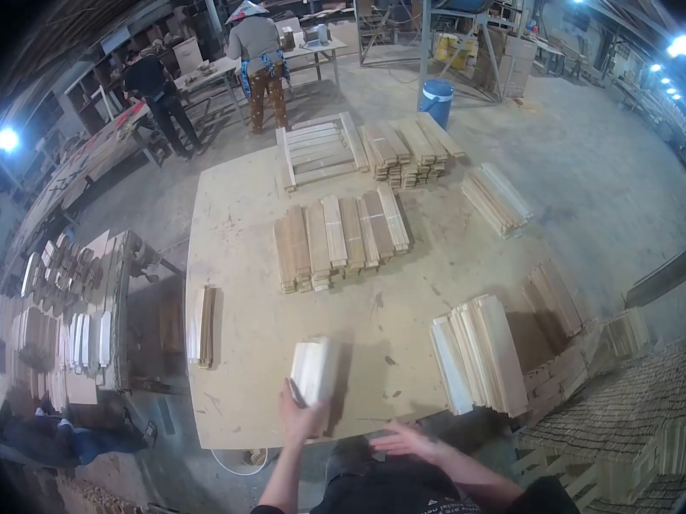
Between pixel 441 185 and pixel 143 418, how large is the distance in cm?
225.1

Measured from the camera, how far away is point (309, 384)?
20.83 inches

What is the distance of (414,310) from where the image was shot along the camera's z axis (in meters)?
0.68

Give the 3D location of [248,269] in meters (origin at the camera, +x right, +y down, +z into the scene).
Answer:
(-0.293, 0.038, 0.787)

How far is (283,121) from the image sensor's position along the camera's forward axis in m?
2.39

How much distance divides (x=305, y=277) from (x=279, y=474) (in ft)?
1.64

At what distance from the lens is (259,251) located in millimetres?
805

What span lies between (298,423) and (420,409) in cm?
30.1

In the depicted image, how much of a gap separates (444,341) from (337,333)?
0.896ft

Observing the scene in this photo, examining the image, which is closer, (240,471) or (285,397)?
(285,397)

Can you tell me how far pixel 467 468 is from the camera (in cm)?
33.9

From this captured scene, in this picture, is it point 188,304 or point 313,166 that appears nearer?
point 188,304

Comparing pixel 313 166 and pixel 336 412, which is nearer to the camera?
pixel 336 412

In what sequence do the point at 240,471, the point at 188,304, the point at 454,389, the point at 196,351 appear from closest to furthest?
the point at 454,389 < the point at 196,351 < the point at 188,304 < the point at 240,471

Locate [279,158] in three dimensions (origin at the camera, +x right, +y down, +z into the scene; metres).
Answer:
(-0.262, -0.402, 1.002)

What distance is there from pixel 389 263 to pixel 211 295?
0.55 meters

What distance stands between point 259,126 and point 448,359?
2.68 metres

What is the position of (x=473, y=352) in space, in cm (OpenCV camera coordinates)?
(27.4, 19.9, 47.8)

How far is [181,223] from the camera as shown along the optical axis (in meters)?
2.21

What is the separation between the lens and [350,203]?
2.553ft

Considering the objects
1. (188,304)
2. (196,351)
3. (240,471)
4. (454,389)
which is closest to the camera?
(454,389)

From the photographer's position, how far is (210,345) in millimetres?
672

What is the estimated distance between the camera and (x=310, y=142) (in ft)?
3.33
